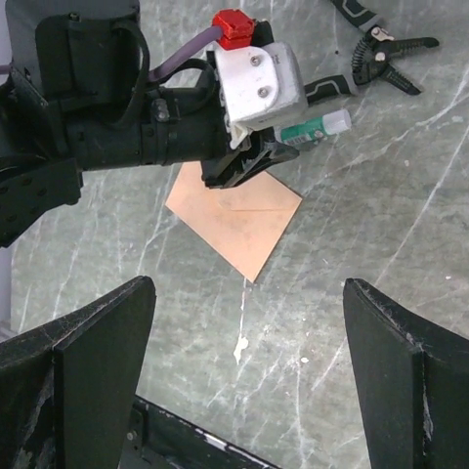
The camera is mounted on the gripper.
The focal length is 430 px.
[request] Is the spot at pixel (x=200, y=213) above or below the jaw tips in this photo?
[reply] Above
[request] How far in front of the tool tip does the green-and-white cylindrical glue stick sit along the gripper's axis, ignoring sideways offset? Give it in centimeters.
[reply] 17.6 cm
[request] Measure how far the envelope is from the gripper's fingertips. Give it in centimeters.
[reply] 33.6 cm
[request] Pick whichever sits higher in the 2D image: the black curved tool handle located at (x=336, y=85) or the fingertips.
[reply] The black curved tool handle located at (x=336, y=85)
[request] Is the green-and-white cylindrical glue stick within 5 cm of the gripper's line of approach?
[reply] No
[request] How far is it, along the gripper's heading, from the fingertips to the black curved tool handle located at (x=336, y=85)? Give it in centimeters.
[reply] 28.6 cm
